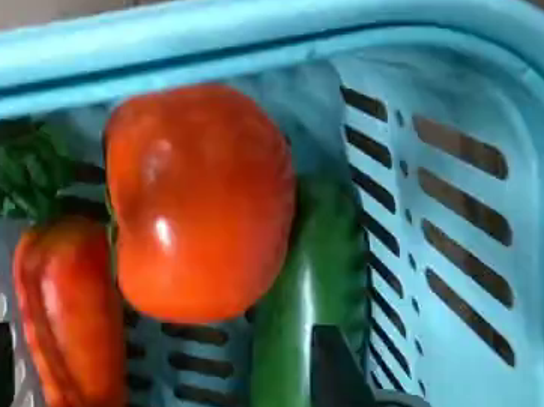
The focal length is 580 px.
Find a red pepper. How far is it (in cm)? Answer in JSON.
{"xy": [71, 317], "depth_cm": 23.1}
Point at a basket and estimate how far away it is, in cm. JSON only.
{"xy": [164, 36], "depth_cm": 9.8}
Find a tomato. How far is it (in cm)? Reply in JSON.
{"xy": [199, 206], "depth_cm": 18.9}
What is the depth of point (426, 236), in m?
0.181
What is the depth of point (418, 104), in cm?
16.6
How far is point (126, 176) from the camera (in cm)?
19.3
